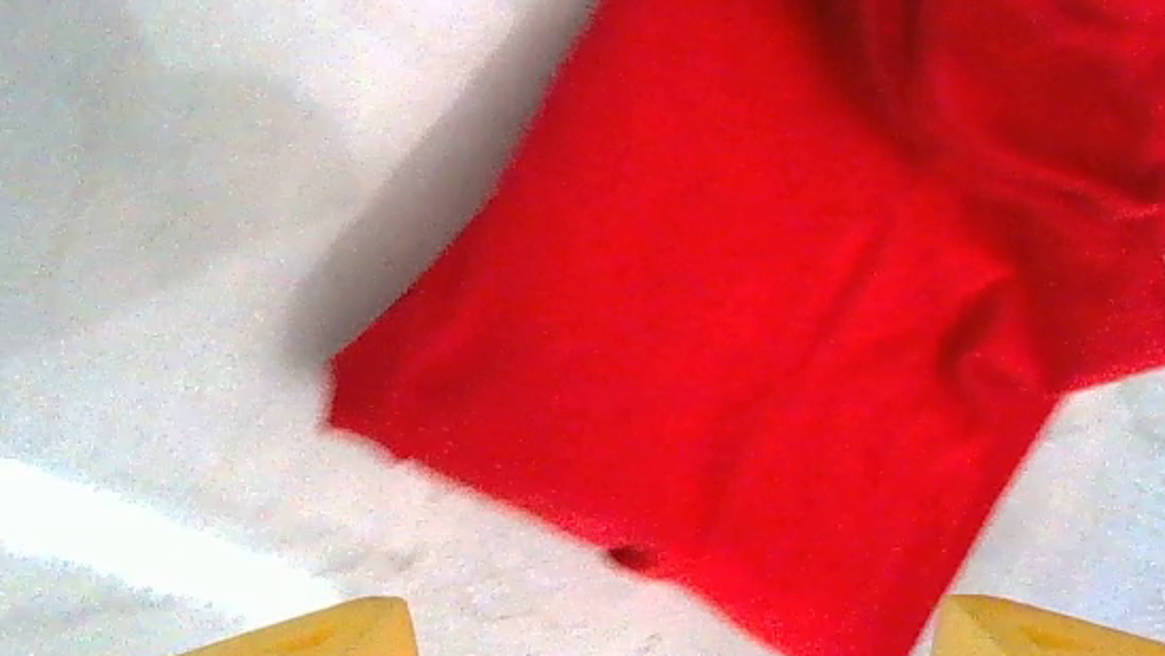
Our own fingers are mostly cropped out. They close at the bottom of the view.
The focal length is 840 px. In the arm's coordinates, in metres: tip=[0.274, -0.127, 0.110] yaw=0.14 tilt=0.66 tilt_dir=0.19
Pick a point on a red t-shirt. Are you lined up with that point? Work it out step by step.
Red t-shirt: at (807, 238)
Going straight down, the gripper lands at: (409, 387)
Gap right in the picture ≈ 0.099 m
Gap up in the picture ≈ 0.007 m
Picture right, in the arm's axes = (cos(yaw), sin(yaw)) = (cos(0.14), sin(0.14)) = (0.990, 0.140)
Picture up, in the arm's axes = (-sin(yaw), cos(yaw)) = (-0.140, 0.990)
Move = gap right × picture right + gap up × picture up = 0.099 × (0.990, 0.140) + 0.007 × (-0.140, 0.990) = (0.097, 0.021) m
New position = tip + move = (0.274, -0.127) + (0.097, 0.021) = (0.371, -0.106) m
Length of the move = √(0.097² + 0.021²) = 0.099 m
Lined up (within 0.02 m)? 0.099 ≥ 0.02, so no
